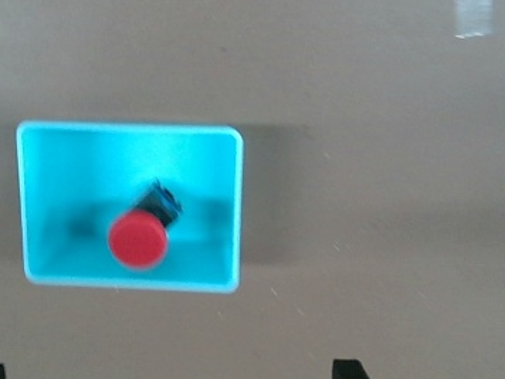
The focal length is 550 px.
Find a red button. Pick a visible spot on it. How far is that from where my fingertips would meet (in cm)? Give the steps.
Where the fingertips would meet: at (172, 374), depth: about 16.4 cm
Red button: at (138, 239), depth: about 34.8 cm
Forward = object depth - fingertip depth = 34.8 - 16.4 = 18.4 cm
Right of the fingertips: about -3.3 cm
Down from the fingertips: about -1.6 cm
Straight-line distance = sqrt(forward^2 + right^2 + down^2) = sqrt(18.4^2 + (-3.3)^2 + (-1.6)^2) = 18.8 cm
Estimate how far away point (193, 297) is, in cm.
44.1
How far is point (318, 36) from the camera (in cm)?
39.2
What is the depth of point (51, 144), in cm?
38.7
